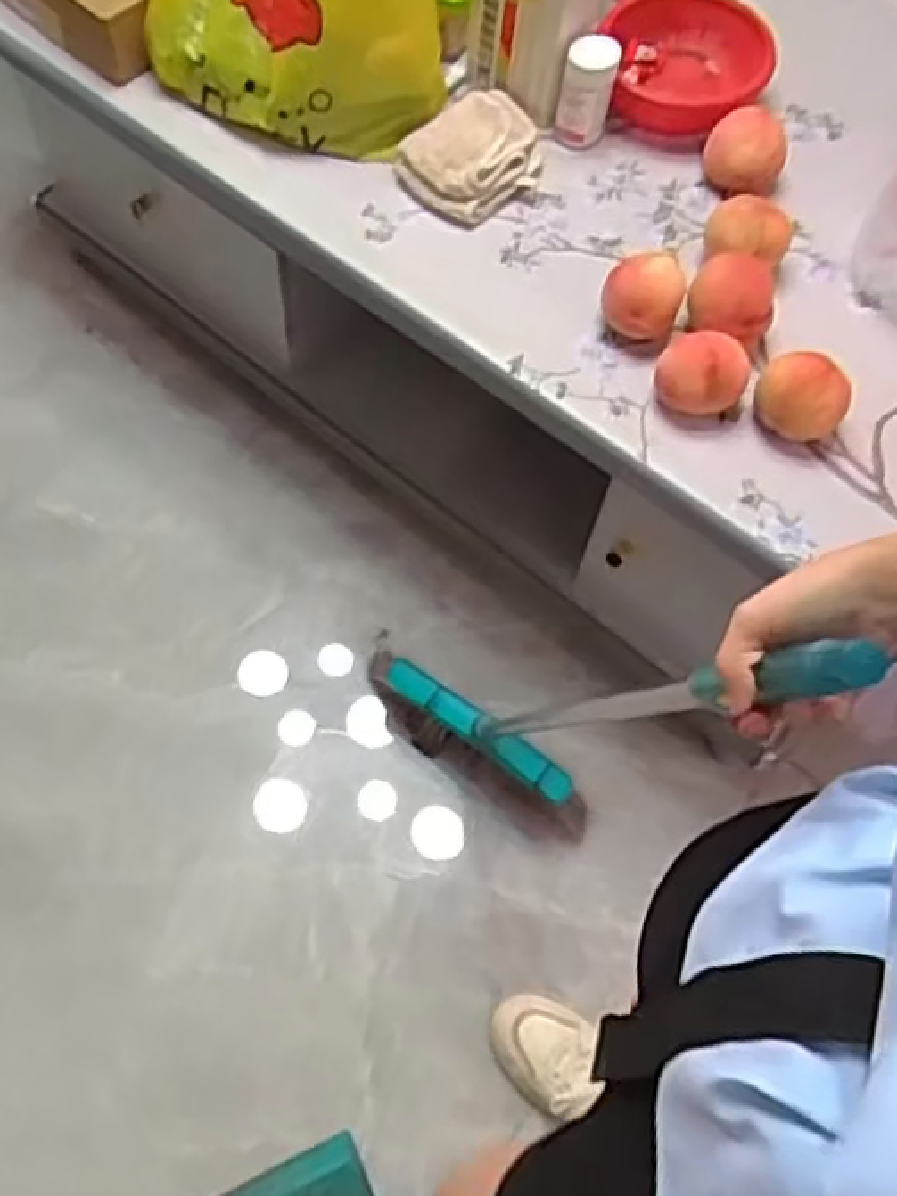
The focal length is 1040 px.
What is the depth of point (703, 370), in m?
0.871
